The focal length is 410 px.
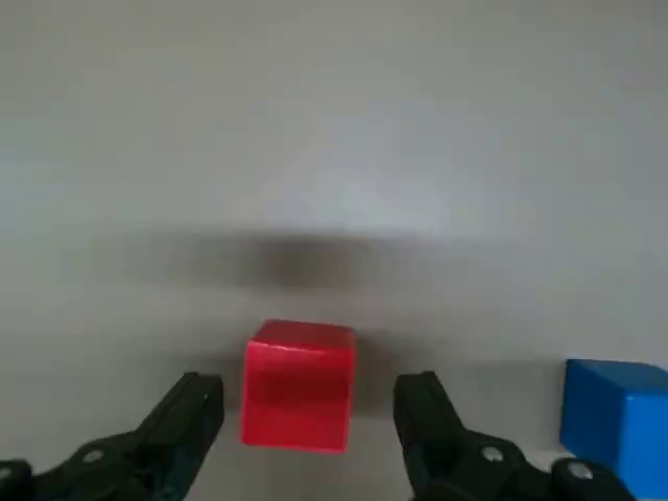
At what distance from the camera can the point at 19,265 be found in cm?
22.4

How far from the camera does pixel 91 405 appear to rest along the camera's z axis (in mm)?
229

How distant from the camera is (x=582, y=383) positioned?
8.41 inches

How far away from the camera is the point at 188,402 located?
11.7 cm

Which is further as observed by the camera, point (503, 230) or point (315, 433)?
point (503, 230)

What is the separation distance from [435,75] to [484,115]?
0.04 metres

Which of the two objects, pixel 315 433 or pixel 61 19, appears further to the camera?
pixel 61 19

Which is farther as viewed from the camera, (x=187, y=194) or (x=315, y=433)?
(x=187, y=194)

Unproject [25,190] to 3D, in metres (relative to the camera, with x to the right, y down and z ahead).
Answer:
(-0.173, -0.036, 0.222)

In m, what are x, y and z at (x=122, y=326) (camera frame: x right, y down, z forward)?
(-0.121, 0.040, 0.226)

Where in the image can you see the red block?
(299,386)

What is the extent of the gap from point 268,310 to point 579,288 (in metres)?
0.17

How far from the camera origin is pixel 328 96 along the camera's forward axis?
0.721 ft

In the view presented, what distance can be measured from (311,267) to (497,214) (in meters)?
0.11

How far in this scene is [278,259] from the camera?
0.22 m

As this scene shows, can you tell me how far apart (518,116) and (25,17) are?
273mm

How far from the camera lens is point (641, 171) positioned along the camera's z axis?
22.2cm

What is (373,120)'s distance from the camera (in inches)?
8.68
